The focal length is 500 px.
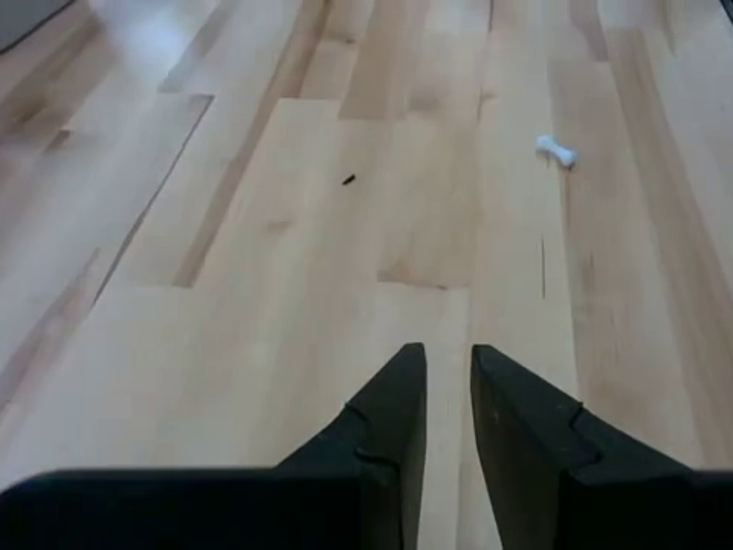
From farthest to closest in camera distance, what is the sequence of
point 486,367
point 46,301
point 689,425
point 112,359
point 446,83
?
point 446,83 > point 46,301 > point 112,359 > point 689,425 > point 486,367

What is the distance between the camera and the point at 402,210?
262 mm

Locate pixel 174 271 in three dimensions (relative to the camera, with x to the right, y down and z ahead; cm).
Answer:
(-9.3, -0.2, 24.9)

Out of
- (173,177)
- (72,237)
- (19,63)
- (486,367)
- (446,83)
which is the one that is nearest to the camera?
(486,367)

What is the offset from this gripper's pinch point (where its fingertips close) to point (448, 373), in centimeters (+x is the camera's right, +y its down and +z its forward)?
(1.6, 2.1, 9.5)

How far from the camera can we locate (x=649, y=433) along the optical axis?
180 millimetres

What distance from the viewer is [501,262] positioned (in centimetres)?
23.5

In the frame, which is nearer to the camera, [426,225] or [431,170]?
[426,225]

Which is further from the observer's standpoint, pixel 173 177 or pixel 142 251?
pixel 173 177

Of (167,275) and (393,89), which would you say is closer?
(167,275)

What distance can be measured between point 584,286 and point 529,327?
0.036 m

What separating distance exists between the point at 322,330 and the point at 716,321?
174mm

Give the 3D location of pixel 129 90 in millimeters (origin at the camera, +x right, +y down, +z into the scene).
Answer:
(-161, -126, 350)

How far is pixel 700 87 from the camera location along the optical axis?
30.6 cm

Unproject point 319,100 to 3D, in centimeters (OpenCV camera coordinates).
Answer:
(-3.0, -11.4, 32.7)

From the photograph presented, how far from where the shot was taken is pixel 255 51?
0.370m

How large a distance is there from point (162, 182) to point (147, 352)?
11.1cm

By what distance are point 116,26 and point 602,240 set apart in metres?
0.402

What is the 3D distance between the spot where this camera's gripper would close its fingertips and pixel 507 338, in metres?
0.111

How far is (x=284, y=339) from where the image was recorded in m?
0.220

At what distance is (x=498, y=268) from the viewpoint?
233 millimetres

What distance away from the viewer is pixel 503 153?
0.282 metres

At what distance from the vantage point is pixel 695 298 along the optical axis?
0.213 metres

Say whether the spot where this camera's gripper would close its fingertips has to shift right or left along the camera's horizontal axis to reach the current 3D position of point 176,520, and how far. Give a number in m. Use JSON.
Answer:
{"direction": "left", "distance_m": 0.032}

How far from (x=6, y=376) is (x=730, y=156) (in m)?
0.381

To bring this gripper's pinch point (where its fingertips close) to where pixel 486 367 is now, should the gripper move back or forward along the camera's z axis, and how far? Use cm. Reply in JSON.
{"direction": "back", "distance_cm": 1.8}
